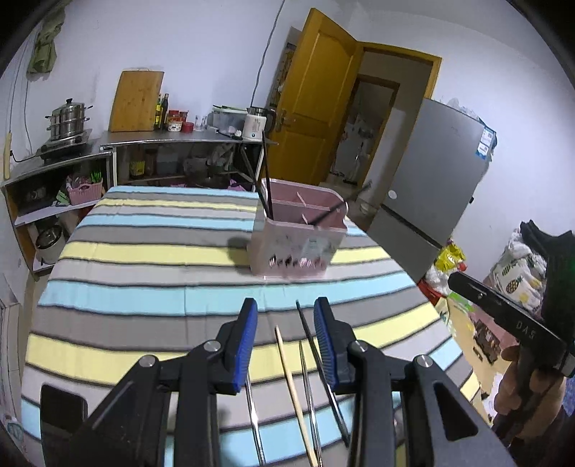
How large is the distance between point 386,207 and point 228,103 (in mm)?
1419

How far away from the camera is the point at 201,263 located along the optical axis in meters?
0.35

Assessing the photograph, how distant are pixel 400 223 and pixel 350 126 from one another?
3.02 metres

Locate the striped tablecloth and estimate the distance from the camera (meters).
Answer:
(144, 252), 0.328 meters

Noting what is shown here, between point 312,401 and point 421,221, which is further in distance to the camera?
point 421,221

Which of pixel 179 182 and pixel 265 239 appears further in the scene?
pixel 179 182

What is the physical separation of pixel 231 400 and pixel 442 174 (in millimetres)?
1326

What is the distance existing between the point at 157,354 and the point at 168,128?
148.2cm

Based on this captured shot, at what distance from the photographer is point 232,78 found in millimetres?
1322

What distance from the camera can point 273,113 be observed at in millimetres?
1314

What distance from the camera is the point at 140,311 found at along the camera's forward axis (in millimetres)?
243

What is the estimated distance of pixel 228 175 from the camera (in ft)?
5.46

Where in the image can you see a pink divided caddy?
(298, 234)

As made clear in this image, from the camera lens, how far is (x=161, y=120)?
115.5 centimetres

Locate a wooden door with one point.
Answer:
(313, 108)

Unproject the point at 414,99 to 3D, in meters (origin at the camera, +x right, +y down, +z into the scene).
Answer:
(1.731, -1.965, 2.070)

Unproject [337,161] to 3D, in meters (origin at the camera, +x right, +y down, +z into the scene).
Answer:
(0.957, -1.532, 3.702)

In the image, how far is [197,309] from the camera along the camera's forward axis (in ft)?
0.92

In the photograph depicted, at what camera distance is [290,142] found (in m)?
1.70

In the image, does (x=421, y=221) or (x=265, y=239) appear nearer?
(x=265, y=239)
